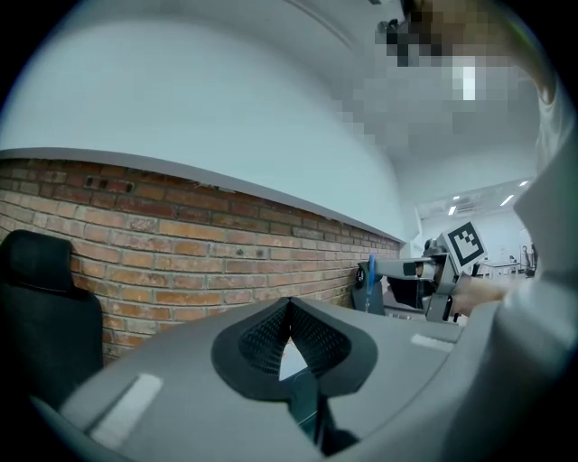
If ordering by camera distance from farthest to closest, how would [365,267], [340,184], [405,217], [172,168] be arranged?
[405,217]
[365,267]
[340,184]
[172,168]

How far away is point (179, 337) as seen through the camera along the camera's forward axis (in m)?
0.04

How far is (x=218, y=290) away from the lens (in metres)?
0.44

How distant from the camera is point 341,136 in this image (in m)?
0.90

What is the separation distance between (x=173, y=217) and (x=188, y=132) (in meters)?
0.28

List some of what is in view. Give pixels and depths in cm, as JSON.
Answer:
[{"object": "brick wall", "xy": [180, 243], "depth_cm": 38.9}]

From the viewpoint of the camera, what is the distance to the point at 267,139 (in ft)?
1.57

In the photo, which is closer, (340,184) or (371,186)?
(340,184)

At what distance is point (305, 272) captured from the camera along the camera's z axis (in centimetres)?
68.5

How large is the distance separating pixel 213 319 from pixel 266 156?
52.0 centimetres

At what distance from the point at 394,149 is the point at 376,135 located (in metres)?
0.60

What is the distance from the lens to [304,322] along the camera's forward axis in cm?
8.5

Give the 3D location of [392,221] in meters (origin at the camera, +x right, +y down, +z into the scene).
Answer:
(1.255, -0.112, 1.410)

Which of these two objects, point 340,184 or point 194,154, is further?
point 340,184

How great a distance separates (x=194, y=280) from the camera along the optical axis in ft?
1.31

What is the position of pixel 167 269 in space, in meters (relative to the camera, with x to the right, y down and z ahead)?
(-0.395, 0.127, 0.352)

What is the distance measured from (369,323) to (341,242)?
90.4 centimetres

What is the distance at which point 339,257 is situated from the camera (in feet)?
2.85
